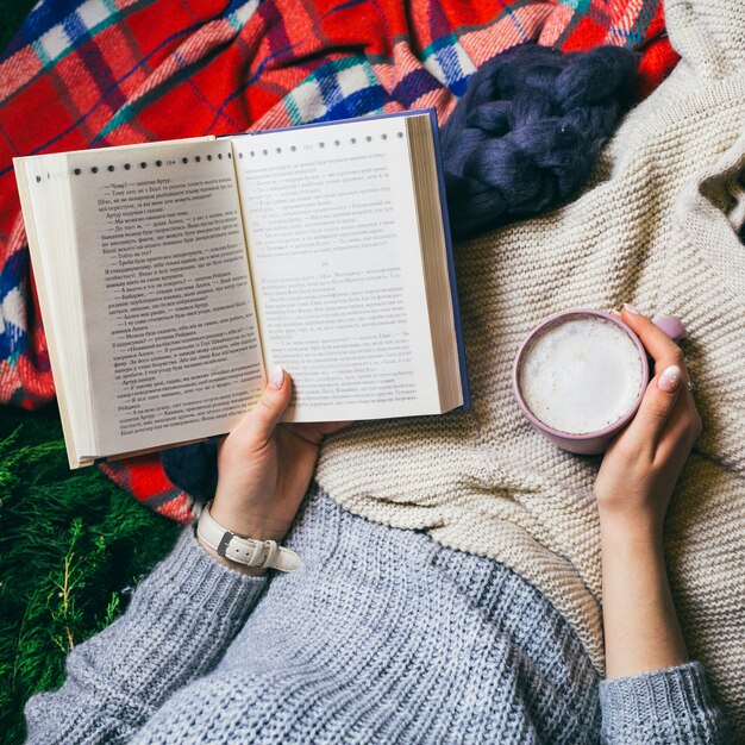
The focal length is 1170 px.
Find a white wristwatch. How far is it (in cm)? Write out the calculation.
Pixel: (244, 546)
Endpoints: (196, 526), (298, 568)
Span in pixels = sqrt((298 - 196)^2 + (568 - 526)^2) = 110 px
Physical span: about 7.5 cm
Distance = focal length * physical span / span in pixels = 1170 * 7.5 / 110 = 79.8 cm
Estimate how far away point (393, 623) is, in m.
0.75
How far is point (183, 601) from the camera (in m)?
0.79
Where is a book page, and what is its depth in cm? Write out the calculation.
Pixel: (166, 293)
Endpoints: (154, 145), (175, 440)
Span in pixels = sqrt((175 - 154)^2 + (440 - 145)^2) = 296 px
Physical span: about 18.6 cm
Distance = focal length * physical span / span in pixels = 1170 * 18.6 / 296 = 73.5 cm
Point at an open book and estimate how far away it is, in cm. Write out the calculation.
Pixel: (243, 279)
Endpoints: (39, 300), (450, 257)
Span in pixels = sqrt((450 - 39)^2 + (300 - 257)^2) = 413 px
Physical span: about 25.9 cm
Distance = focal length * physical span / span in pixels = 1170 * 25.9 / 413 = 73.4 cm
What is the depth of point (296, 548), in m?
0.82
